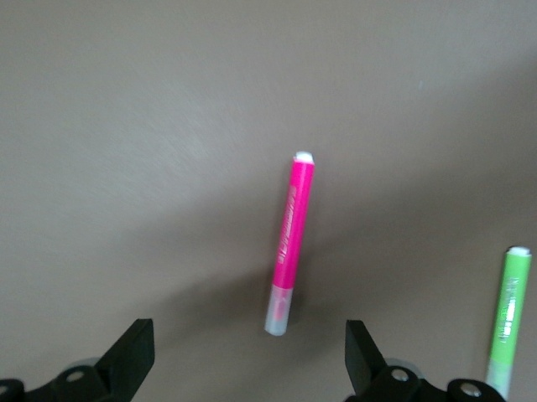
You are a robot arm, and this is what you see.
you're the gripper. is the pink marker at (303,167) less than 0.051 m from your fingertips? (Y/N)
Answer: N
